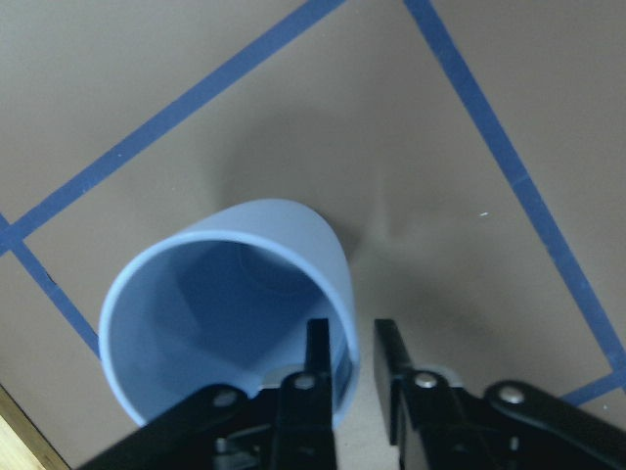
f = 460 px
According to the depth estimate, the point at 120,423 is 27.3 centimeters from the camera.
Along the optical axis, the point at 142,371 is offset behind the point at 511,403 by 5.2 centimeters.
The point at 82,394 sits 27.0 centimeters from the camera.
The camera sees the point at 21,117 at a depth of 22.7 centimeters.
